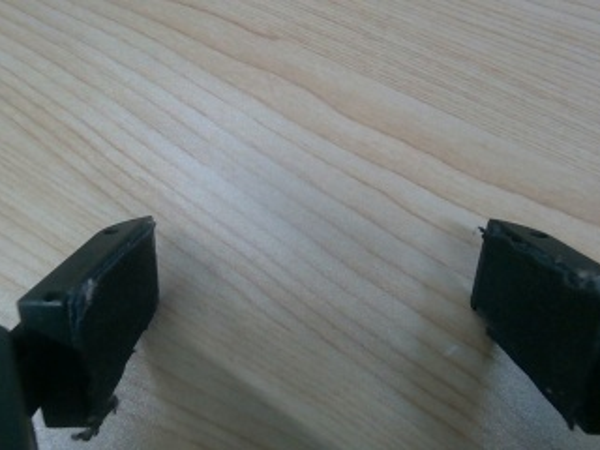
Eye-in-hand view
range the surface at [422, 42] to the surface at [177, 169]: 10 centimeters
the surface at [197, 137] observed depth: 13 centimeters
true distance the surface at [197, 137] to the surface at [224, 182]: 2 centimeters
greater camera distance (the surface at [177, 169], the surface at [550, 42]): the surface at [550, 42]
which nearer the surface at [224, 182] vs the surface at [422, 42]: the surface at [224, 182]
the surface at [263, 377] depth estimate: 9 centimeters
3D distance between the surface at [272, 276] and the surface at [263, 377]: 3 centimeters
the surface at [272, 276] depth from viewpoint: 11 centimeters
